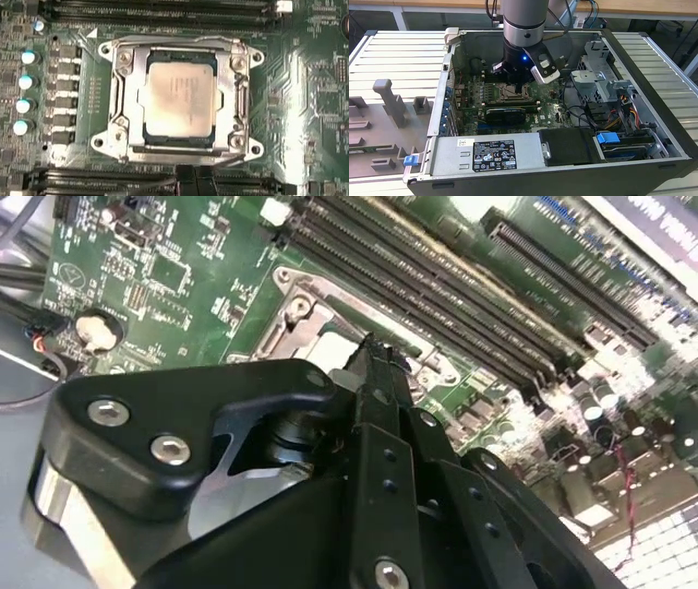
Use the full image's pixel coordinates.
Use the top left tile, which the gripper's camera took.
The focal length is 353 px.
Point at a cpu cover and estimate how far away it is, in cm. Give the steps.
Pixel: (239, 96)
Endpoints: (109, 98), (249, 102)
Apparent size = √((249 - 109)² + (102 - 98)²) = 140 px
True size ≈ 8.4 cm
Depth = focal length × true size / apparent size = 353 × 8.4 / 140 = 21.2 cm
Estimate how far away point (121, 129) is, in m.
0.207
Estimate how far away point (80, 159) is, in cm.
20.7
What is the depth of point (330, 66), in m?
0.221
